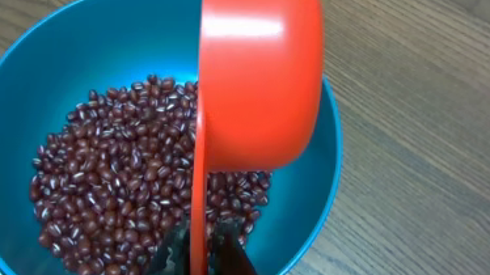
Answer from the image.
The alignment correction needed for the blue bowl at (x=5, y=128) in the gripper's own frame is 10.1 cm to the left and 3.1 cm down.
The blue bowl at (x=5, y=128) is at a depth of 20.7 cm.
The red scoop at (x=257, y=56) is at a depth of 9.4 cm.
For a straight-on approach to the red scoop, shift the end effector 1.0 cm to the right and 3.9 cm up.
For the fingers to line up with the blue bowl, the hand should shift 10.1 cm to the left.
